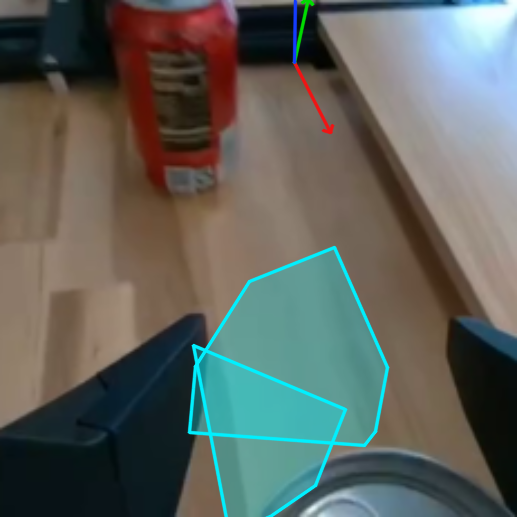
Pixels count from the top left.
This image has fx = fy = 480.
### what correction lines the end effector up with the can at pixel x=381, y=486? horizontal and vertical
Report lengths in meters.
Jog 0.026 m right and 0.108 m down.

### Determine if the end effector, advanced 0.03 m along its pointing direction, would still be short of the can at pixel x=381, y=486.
Yes

